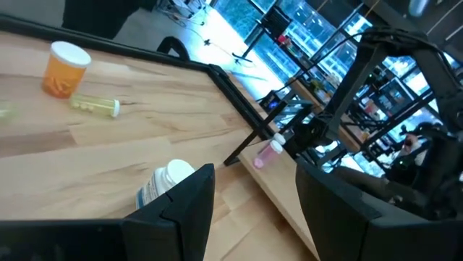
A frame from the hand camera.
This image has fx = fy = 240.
**Question:** Determine the axial distance between the fingertips and the orange vial @ [69, 60]. Report lengths in millimeters.
**Answer:** Approximately 214 mm.

**Question:** The gripper should point straight at the orange vial @ [69, 60]. How far must it move in each in-plane direction? Report lengths in millimeters.
**Answer:** 221 mm left, 41 mm up.

**Question:** What's the camera's distance to the yellow vial @ [92, 104]? Report lengths in millimeters.
**Answer:** Approximately 346 mm.

**Question:** Where's the yellow vial @ [92, 104] relative to the claw, left or right?
**Answer:** Left.

